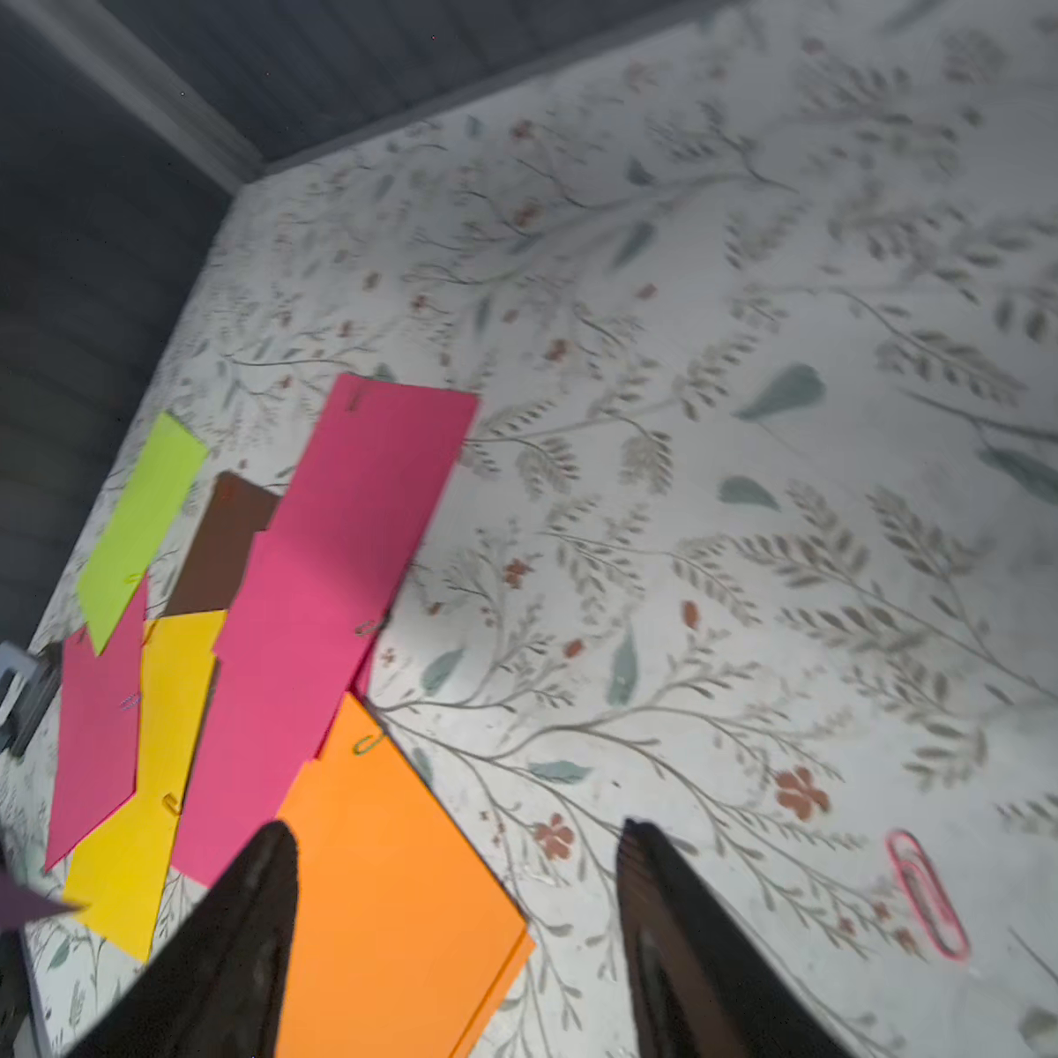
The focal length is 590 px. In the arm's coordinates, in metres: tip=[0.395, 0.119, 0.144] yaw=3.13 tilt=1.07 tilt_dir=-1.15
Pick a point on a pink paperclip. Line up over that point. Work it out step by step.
Pink paperclip: at (928, 894)
Where the gripper would land: (725, 849)
Gap right in the image ≈ 0.052 m
Gap up in the image ≈ -0.008 m
Image right, in the arm's axes = (cos(yaw), sin(yaw)) = (cos(3.13), sin(3.13)) = (-1.000, 0.012)
Image up, in the arm's axes = (-sin(yaw), cos(yaw)) = (-0.012, -1.000)
Move = gap right · image right + gap up · image up = 0.052 · (-1.000, 0.012) + (-0.008) · (-0.012, -1.000) = (-0.052, 0.009) m
Target = tip + move = (0.395, 0.119) + (-0.052, 0.009) = (0.343, 0.128) m
Length of the move = √((-0.052)² + 0.009²) = 0.053 m
Lined up already (within 0.02 m)? 0.053 ≥ 0.02, so no
